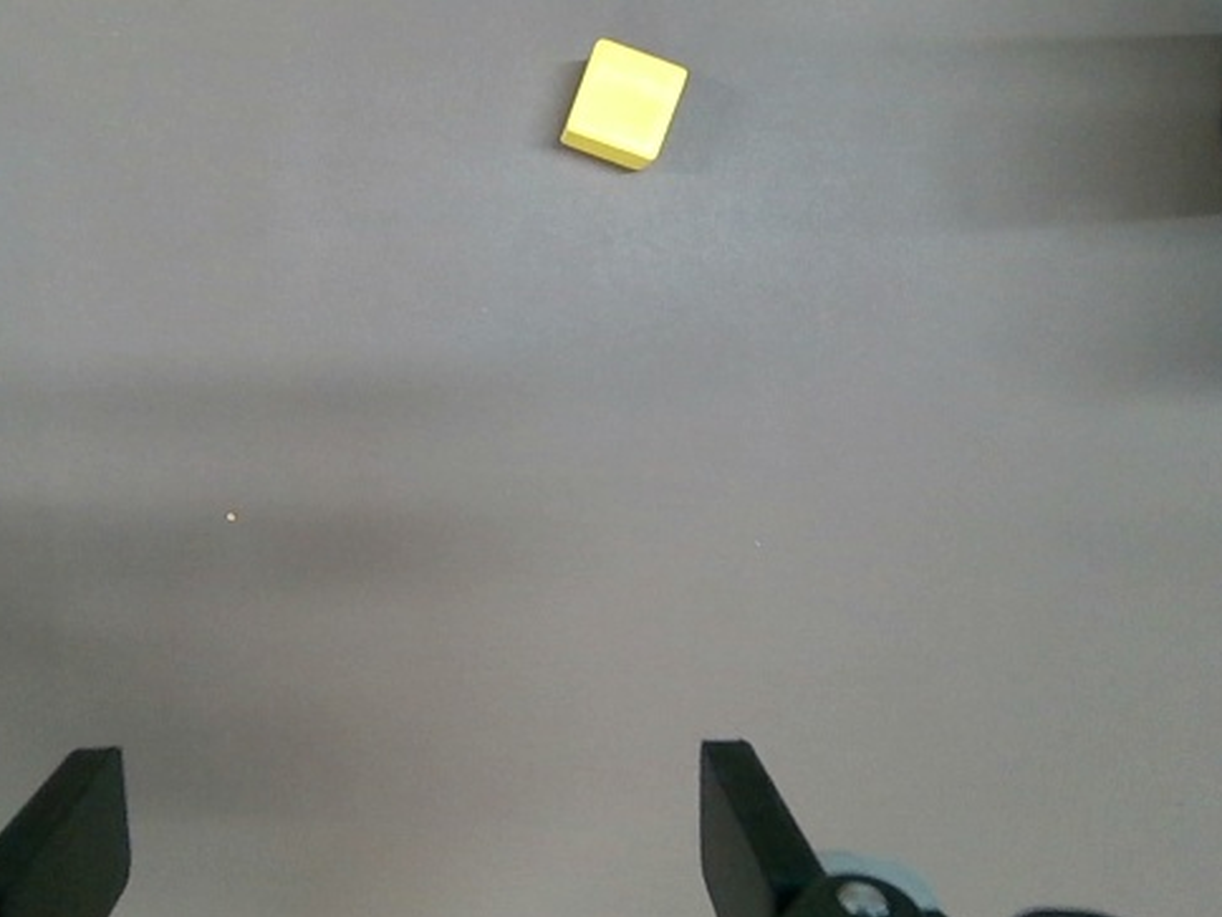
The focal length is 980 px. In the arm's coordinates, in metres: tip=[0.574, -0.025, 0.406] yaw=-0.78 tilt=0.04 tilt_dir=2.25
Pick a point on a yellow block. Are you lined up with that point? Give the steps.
Yellow block: at (627, 99)
Spot straight below the gripper: (481, 428)
Error right in the picture ≈ 0.079 m
Error up in the picture ≈ 0.178 m
Picture right, in the arm's axes = (cos(yaw), sin(yaw)) = (cos(-0.78), sin(-0.78)) = (0.711, -0.703)
Picture up, in the arm's axes = (-sin(yaw), cos(yaw)) = (0.703, 0.711)
Move = error right × picture right + error up × picture up = 0.079 × (0.711, -0.703) + 0.178 × (0.703, 0.711) = (0.181, 0.071) m
New position = tip + move = (0.574, -0.025) + (0.181, 0.071) = (0.755, 0.046) m
Distance to move = √(0.181² + 0.071²) = 0.194 m
Lined up (within 0.02 m)? 0.194 ≥ 0.02, so no
